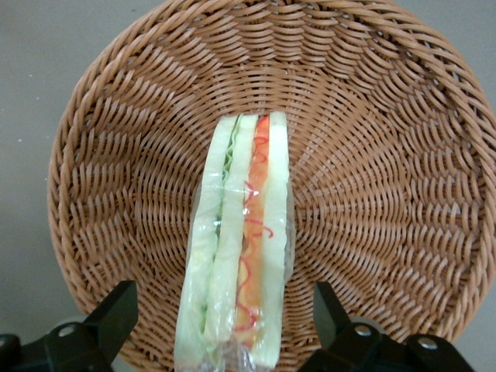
sandwich pixel: (x=240, y=256)
fingertip approach distance the basket at (x=387, y=155) (centimetres): 6.9
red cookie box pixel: not in this picture
